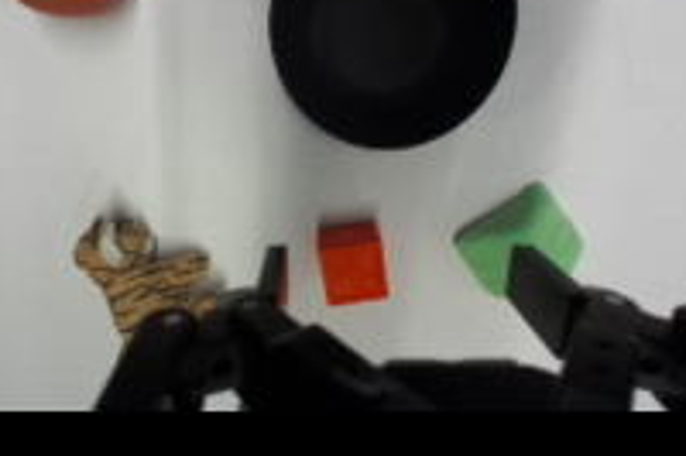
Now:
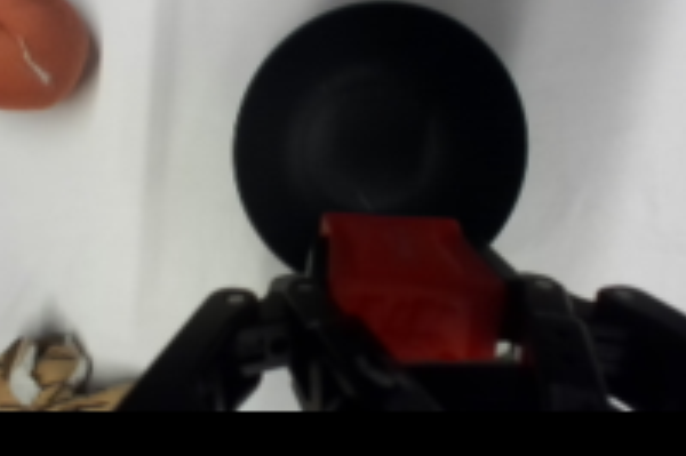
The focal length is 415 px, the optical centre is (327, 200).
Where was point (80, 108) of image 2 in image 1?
[124, 14]
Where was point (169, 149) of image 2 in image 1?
[206, 47]
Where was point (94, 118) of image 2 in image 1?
[137, 22]
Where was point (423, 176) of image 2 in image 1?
[429, 57]
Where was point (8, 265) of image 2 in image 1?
[77, 162]
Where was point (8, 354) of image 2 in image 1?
[93, 229]
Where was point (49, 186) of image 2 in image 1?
[105, 89]
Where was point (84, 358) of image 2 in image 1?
[150, 236]
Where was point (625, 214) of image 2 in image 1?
[603, 79]
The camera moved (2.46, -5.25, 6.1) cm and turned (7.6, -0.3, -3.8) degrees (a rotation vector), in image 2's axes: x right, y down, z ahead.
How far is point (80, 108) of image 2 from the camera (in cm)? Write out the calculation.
Match in image 1: (124, 14)
Lens distortion: small
Corrected for the turn = (124, 14) rotated by (-7.6, 0.3, 3.8) degrees = (147, 65)
Parallax in x = 147 - 80 = 67 px
Pixels from centre = 147 - 327 = -180 px
Depth = (focal length * move right - pixels from centre * move ahead) / parallax = (415 * 2.46 - (-180) * 6.1) / 67 = (1020.9 - (-1098)) / 67 = 2118.9 / 67 = 31.6 cm
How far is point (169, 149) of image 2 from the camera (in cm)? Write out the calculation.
Match in image 1: (206, 47)
Lens distortion: small
Corrected for the turn = (206, 47) rotated by (-7.6, 0.3, 3.8) degrees = (221, 100)
Parallax in x = 221 - 169 = 52 px
Pixels from centre = 221 - 327 = -106 px
Depth = (focal length * move right - pixels from centre * move ahead) / parallax = (415 * 2.46 - (-106) * 6.1) / 52 = (1020.9 - (-646.6)) / 52 = 1667.5 / 52 = 32.1 cm
